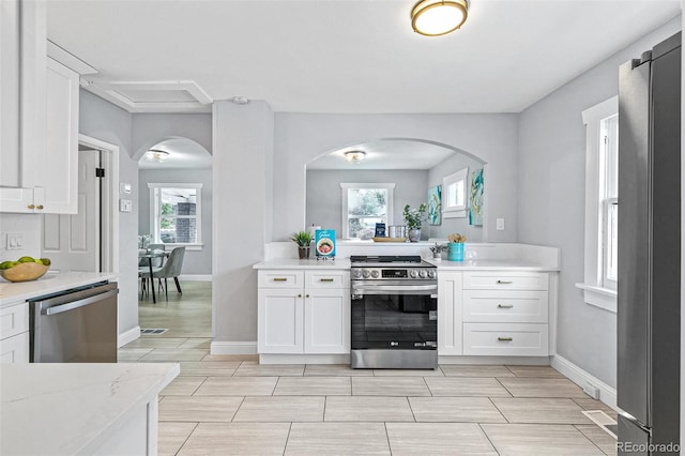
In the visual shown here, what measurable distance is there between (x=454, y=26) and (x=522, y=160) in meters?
2.18

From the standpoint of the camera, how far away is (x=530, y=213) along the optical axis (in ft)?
12.3

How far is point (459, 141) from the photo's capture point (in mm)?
4012

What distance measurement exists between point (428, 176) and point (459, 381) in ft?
19.0

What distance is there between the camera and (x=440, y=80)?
10.2ft

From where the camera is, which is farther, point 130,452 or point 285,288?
point 285,288

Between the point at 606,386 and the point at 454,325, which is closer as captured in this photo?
the point at 606,386

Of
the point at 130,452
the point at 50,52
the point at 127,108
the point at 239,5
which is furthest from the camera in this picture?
the point at 127,108

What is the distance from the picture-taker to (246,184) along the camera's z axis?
12.0 feet

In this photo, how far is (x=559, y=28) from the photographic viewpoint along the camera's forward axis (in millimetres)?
2299

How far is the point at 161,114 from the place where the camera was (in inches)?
160

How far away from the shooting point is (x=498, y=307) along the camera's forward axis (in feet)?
10.8

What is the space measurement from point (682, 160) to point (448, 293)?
271cm

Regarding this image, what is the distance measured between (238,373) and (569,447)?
2.38 metres

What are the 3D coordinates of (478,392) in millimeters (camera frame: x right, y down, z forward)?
(1001, 1205, 2830)

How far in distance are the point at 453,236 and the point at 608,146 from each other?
1.54 meters

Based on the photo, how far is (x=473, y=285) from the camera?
3314 mm

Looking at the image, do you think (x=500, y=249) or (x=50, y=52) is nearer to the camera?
(x=50, y=52)

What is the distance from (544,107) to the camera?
3488mm

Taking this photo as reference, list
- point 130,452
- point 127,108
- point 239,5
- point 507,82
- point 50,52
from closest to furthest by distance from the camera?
point 130,452, point 239,5, point 50,52, point 507,82, point 127,108

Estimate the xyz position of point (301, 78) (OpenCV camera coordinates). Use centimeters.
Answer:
(-33, -120, 309)

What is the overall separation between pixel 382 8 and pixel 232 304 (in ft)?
9.11

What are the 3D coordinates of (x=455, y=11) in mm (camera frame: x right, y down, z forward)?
(587, -1127, 2006)
